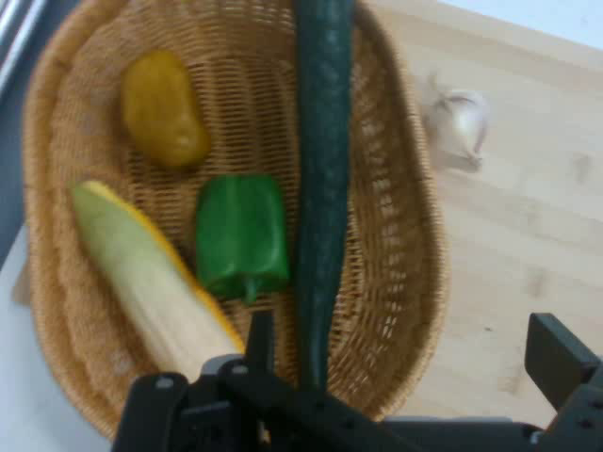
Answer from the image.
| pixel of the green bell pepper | (242, 236) |
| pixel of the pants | Not in the image. |
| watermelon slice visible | False. |
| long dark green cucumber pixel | (322, 180) |
